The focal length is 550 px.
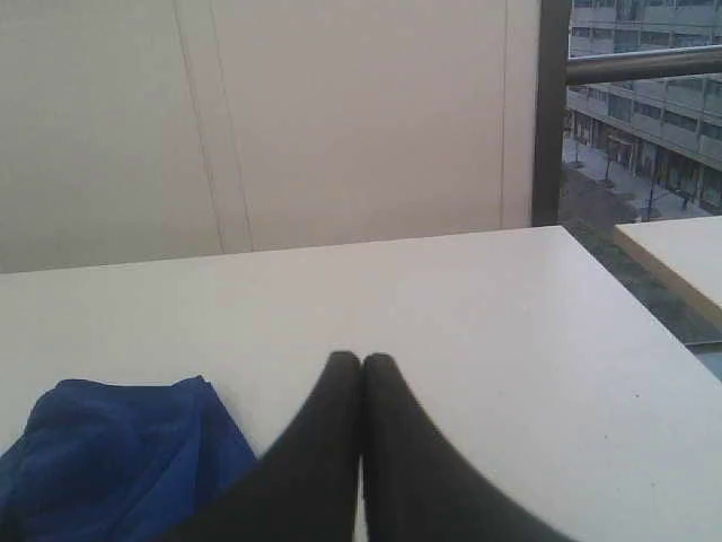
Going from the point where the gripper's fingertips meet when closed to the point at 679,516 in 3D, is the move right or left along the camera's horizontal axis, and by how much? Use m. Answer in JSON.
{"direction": "right", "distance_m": 0.168}

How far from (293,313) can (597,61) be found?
69.8 cm

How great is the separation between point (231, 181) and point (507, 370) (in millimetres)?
502

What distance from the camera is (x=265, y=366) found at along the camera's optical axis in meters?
0.447

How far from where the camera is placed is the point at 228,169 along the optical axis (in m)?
0.783

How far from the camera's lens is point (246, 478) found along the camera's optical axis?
71mm

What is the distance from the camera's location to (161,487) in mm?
323

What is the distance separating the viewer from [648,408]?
1.249 feet

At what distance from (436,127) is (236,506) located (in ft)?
2.486

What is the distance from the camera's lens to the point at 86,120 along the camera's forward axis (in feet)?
2.483

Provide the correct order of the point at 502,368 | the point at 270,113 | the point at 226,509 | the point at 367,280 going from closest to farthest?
the point at 226,509 < the point at 502,368 < the point at 367,280 < the point at 270,113

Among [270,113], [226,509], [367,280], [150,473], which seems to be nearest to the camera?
[226,509]

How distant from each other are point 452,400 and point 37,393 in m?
0.326

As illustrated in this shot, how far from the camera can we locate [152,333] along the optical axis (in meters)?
0.525

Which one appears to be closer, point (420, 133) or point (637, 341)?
point (637, 341)

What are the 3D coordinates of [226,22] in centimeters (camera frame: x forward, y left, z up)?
(71.6, 17.0, 28.8)

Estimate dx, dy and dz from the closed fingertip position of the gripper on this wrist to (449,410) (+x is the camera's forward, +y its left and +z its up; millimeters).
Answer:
(258, -62, -78)

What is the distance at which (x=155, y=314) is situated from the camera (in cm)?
56.2

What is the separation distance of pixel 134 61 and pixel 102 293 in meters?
0.314

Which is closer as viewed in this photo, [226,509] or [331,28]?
[226,509]

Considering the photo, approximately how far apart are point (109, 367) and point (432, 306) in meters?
0.287

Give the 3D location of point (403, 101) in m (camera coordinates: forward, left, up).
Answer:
(0.769, -0.061, 0.202)

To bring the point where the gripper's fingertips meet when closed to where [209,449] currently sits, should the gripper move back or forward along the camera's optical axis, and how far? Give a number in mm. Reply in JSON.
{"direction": "forward", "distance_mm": 231}

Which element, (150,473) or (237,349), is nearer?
(150,473)

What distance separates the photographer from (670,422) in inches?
14.44

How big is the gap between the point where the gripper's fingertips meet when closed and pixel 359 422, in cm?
2.8

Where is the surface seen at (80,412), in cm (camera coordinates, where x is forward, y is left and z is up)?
(39.0, 19.4, -11.5)
